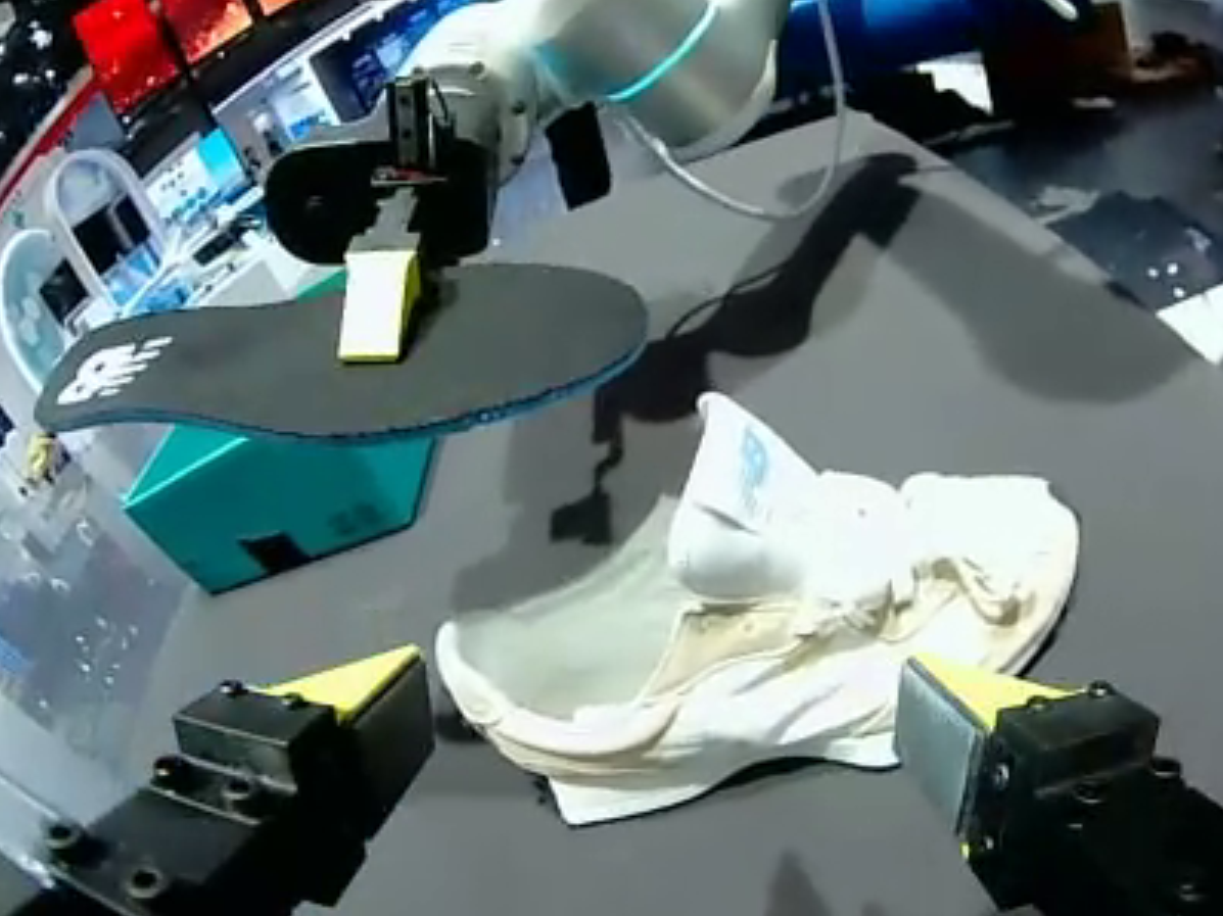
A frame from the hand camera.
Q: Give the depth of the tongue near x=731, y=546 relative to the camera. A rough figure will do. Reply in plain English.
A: The tongue near x=731, y=546 is at a depth of 20 cm.
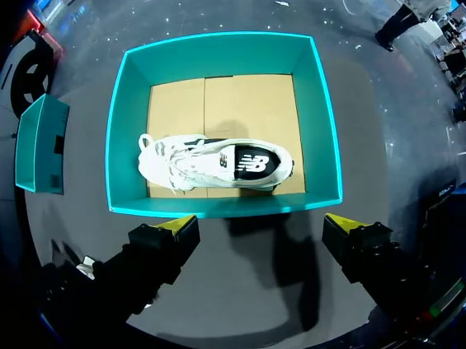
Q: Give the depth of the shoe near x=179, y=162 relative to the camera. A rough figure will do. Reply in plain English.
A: The shoe near x=179, y=162 is at a depth of 26 cm.
